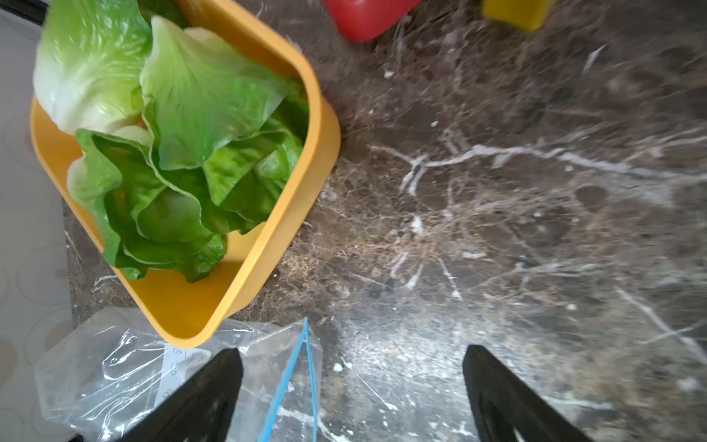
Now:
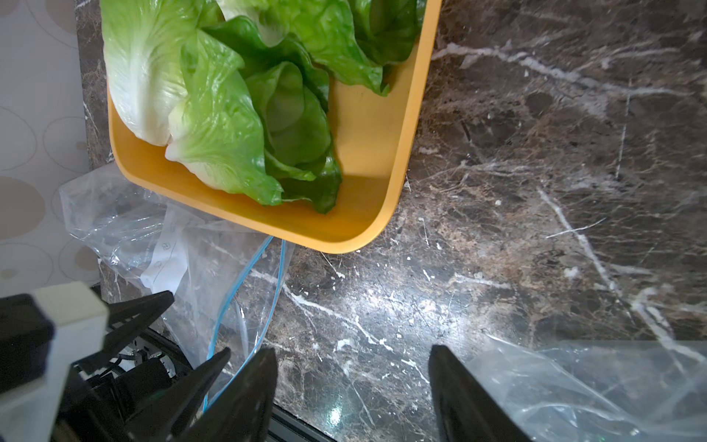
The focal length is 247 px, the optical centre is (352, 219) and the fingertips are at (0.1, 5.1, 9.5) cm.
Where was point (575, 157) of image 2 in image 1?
[652, 250]
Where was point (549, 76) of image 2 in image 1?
[596, 169]
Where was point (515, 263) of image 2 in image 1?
[612, 376]
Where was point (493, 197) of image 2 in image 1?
[565, 302]
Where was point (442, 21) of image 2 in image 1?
[462, 124]
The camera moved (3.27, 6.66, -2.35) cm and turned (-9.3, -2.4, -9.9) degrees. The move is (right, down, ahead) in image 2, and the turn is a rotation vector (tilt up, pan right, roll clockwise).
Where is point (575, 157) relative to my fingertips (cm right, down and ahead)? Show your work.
In image 1: (652, 250)
Lens distortion: small
With the camera's turn undone = (652, 250) rotated by (9.3, 2.4, 9.9) degrees = (664, 264)
Disparity in y = 264 - 157 = 107 px
Pixels from centre = 264 - 219 = 45 px
Depth = (focal length * move down - pixels from centre * move ahead) / disparity = (247 * 6.66 - 45 * (-2.35)) / 107 = (1645.02 - (-105.75)) / 107 = 1750.77 / 107 = 16.4 cm
Right of the camera ≈ 14.9 cm
Down from the camera ≈ -3.8 cm
Offset = (right, down, depth) - fingertips = (14.9, -3.8, 16.4) - (0.1, 5.1, 9.5) = (14.8, -8.9, 6.9) cm
Is that point where the fingertips would close? no
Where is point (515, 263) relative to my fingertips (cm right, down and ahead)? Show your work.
In image 1: (612, 376)
Lens distortion: small
With the camera's turn undone = (612, 376) rotated by (9.3, 2.4, 9.9) degrees = (581, 369)
Disparity in y = 369 - 263 = 106 px
Pixels from centre = 369 - 219 = 150 px
Depth = (focal length * move down - pixels from centre * move ahead) / disparity = (247 * 6.66 - 150 * (-2.35)) / 106 = (1645.02 - (-352.5)) / 106 = 1997.52 / 106 = 18.8 cm
Right of the camera ≈ 12.4 cm
Down from the camera ≈ 3.1 cm
Offset = (right, down, depth) - fingertips = (12.4, 3.1, 18.8) - (0.1, 5.1, 9.5) = (12.3, -2.0, 9.3) cm
Is that point where the fingertips would close? no
